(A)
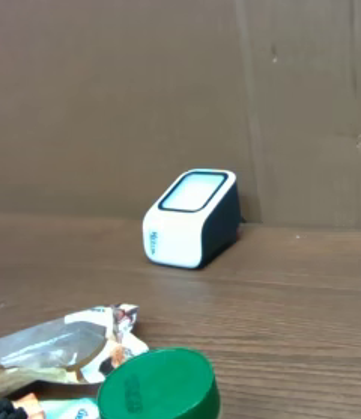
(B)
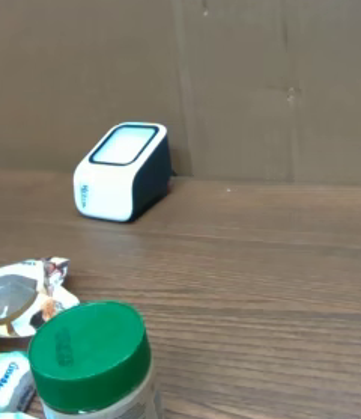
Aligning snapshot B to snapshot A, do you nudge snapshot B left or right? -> Right
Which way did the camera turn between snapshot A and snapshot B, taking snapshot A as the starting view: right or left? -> Right
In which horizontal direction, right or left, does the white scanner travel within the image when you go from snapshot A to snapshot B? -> Left
